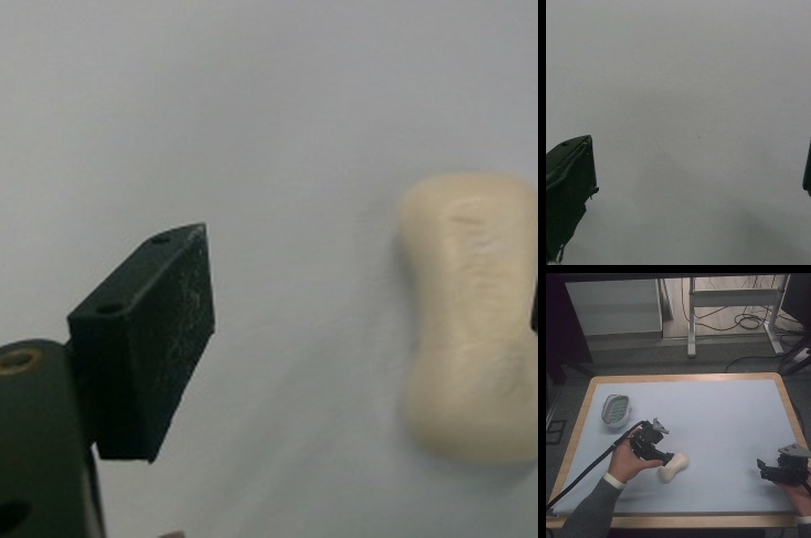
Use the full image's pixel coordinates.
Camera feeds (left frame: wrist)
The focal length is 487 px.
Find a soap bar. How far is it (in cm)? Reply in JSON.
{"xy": [478, 337], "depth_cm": 14.7}
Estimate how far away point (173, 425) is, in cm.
17.2
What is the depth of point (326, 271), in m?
0.184
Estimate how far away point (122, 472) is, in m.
0.168
